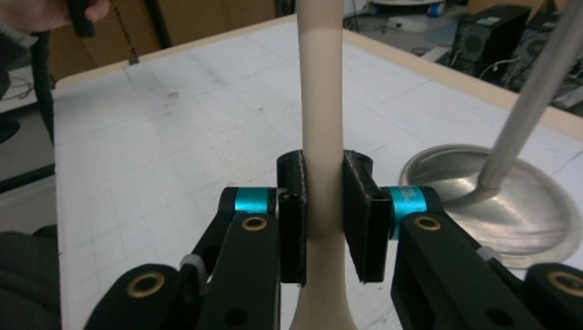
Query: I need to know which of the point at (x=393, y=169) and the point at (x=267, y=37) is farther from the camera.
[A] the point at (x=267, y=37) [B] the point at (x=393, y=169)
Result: [A]
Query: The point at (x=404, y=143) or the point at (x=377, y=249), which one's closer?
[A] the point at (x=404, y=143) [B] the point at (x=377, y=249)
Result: [B]
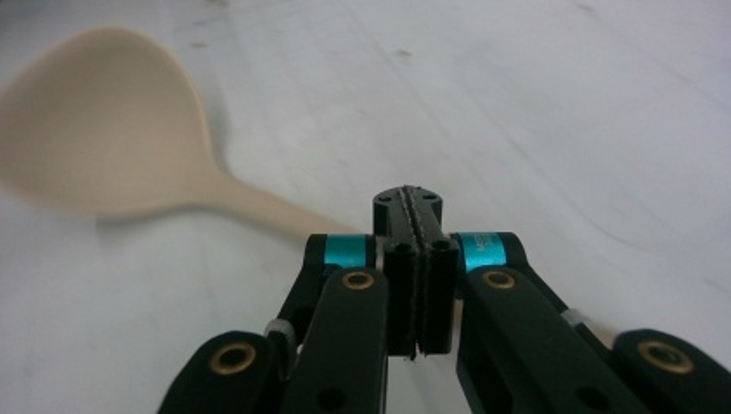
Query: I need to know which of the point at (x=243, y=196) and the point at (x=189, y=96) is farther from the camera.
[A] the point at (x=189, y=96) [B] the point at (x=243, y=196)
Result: [A]
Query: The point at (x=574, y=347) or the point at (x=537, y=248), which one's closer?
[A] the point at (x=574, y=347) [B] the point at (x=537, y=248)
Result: [A]
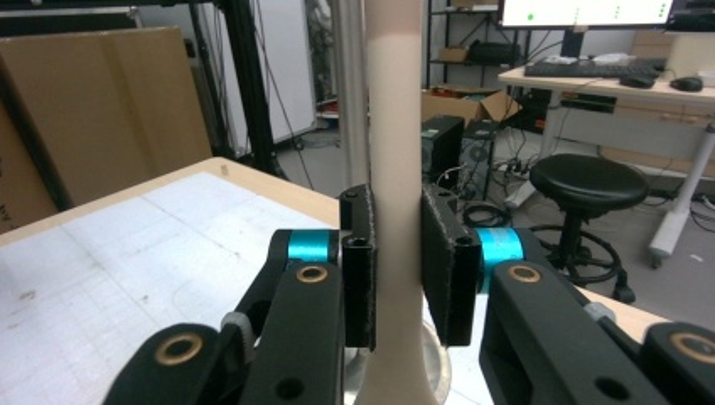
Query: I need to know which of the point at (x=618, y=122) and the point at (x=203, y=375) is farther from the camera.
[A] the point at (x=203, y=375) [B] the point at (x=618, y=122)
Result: [B]
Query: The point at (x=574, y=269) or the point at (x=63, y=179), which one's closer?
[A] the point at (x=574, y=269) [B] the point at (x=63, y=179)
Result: [A]
